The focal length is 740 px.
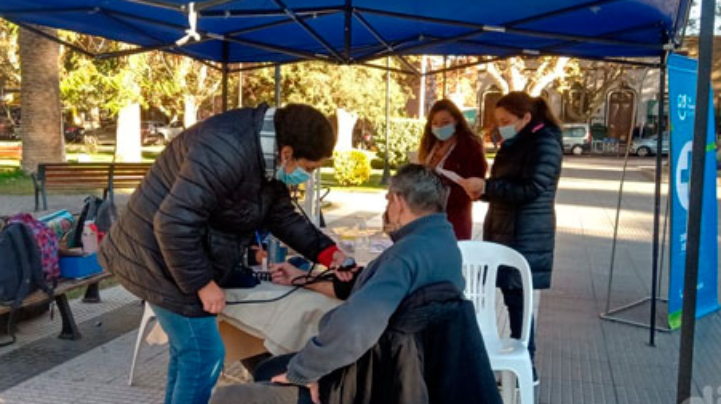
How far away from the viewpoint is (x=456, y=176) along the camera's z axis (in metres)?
4.47

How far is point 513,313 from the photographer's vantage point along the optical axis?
13.9ft

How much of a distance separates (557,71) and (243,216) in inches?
971

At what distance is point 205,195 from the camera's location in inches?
100

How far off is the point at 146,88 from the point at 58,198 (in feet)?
21.6

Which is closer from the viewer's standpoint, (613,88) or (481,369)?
(481,369)

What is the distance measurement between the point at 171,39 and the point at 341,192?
34.1 feet

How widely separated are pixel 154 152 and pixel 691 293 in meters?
32.1

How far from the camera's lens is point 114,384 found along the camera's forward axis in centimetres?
428

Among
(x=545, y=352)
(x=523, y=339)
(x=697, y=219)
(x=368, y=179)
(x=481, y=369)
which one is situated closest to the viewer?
(x=481, y=369)

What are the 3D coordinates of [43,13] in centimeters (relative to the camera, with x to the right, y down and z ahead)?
(-194, -116, 446)

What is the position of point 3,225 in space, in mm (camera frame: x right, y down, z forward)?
(-2307, 155, 4688)

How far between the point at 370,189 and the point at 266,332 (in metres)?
14.2

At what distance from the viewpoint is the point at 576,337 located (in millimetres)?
5630

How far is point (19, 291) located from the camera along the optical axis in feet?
14.4

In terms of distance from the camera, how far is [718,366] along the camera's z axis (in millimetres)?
5062

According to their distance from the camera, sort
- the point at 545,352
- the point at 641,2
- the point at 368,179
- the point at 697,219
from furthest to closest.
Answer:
1. the point at 368,179
2. the point at 545,352
3. the point at 641,2
4. the point at 697,219

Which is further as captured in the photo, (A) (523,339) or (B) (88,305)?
(B) (88,305)

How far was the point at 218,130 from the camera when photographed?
263 centimetres

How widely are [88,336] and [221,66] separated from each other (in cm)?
289

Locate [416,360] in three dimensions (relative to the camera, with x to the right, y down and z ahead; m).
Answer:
(0.16, 0.46, 2.14)

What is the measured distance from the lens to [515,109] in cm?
410
